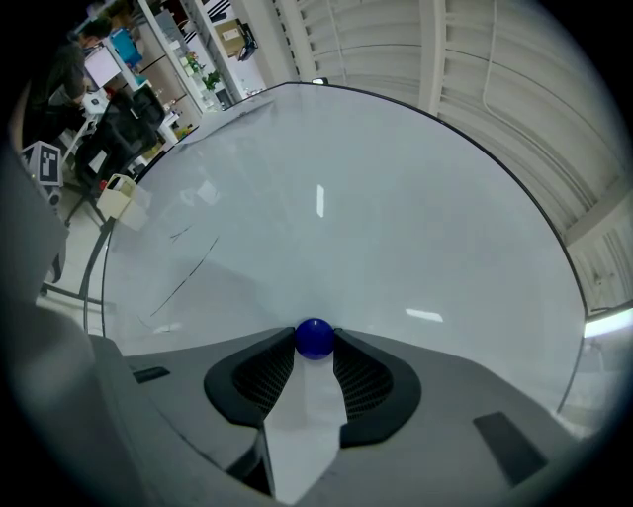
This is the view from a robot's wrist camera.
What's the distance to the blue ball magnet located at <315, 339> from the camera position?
approx. 0.096 meters
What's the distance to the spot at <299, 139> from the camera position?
approx. 0.216 meters
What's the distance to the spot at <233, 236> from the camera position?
approx. 0.161 meters
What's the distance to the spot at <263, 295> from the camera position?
approx. 0.132 meters
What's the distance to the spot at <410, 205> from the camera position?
approx. 0.145 meters
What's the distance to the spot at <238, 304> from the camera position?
approx. 0.132 meters
